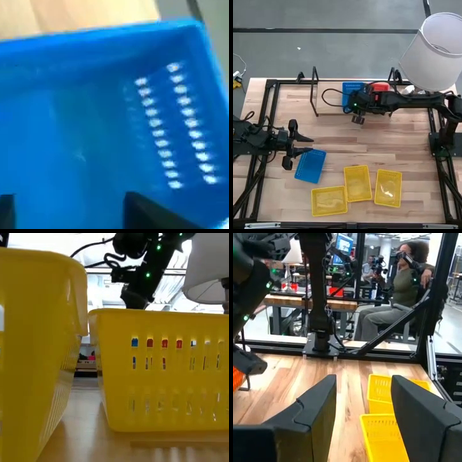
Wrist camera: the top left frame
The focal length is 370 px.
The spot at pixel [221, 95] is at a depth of 26.0 cm.
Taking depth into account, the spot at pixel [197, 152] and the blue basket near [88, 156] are 7.6 cm apart.
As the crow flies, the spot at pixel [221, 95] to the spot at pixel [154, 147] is 6.2 cm.
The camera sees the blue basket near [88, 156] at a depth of 26.5 cm.
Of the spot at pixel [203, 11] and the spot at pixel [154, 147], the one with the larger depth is the spot at pixel [203, 11].
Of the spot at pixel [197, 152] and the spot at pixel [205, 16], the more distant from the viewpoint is the spot at pixel [205, 16].
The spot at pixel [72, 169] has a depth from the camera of 25.6 cm.
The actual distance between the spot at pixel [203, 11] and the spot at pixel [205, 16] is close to 2.7 cm.
